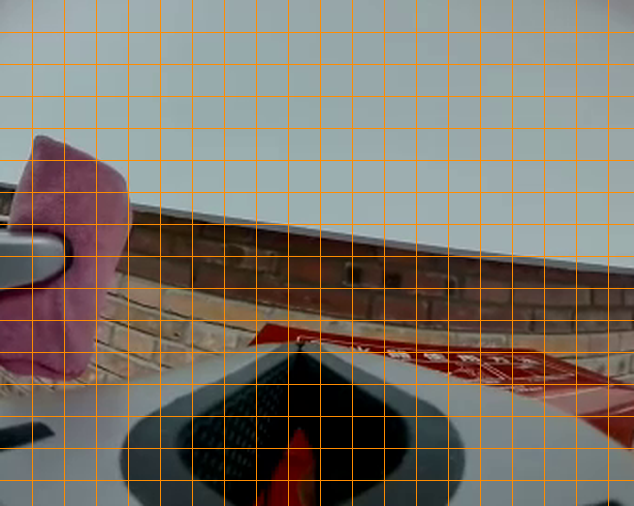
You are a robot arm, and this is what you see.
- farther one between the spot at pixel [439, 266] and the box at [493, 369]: spot at pixel [439, 266]
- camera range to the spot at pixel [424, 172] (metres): 0.419
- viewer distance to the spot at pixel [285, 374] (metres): 0.109
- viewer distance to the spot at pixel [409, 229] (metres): 0.417
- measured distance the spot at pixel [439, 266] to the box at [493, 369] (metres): 0.340
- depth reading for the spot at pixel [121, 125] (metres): 0.445
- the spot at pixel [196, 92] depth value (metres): 0.439
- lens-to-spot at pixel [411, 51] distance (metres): 0.427
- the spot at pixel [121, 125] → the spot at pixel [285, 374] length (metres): 0.577
